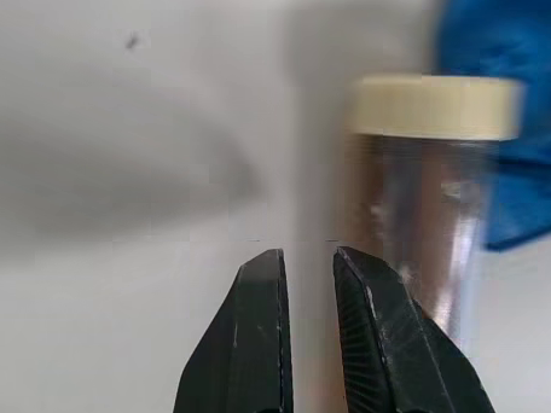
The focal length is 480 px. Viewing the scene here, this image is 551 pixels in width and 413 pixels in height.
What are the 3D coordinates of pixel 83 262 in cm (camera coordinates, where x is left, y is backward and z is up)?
(4.3, -10.7, -1.3)

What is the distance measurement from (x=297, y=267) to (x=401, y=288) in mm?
48

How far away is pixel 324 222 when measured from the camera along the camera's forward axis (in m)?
0.123

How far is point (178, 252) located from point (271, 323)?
50 millimetres

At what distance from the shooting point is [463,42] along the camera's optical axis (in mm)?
116

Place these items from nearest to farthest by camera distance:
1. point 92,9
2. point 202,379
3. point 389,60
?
point 202,379
point 92,9
point 389,60

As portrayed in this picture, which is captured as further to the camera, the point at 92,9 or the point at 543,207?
the point at 543,207

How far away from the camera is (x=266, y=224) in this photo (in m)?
0.118

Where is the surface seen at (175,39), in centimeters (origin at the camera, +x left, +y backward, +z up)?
(2.1, -10.2, 3.5)

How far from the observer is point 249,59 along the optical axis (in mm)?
108

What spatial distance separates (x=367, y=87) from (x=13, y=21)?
0.071 meters

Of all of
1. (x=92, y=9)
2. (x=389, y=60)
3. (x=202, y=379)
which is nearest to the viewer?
(x=202, y=379)

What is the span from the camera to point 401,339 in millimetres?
67

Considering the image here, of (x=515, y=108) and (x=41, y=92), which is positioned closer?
(x=41, y=92)

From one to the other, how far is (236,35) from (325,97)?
0.025 m

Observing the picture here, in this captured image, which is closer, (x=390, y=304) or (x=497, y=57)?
(x=390, y=304)

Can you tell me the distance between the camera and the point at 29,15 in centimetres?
9.2

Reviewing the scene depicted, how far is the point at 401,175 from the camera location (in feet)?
0.342

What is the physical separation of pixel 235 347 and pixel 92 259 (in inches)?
2.17

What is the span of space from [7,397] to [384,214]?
0.096 metres

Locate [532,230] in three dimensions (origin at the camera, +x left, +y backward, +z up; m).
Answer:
(-0.070, -0.130, -0.006)

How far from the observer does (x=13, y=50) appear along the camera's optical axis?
0.093 meters

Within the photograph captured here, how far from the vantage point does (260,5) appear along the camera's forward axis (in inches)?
4.16
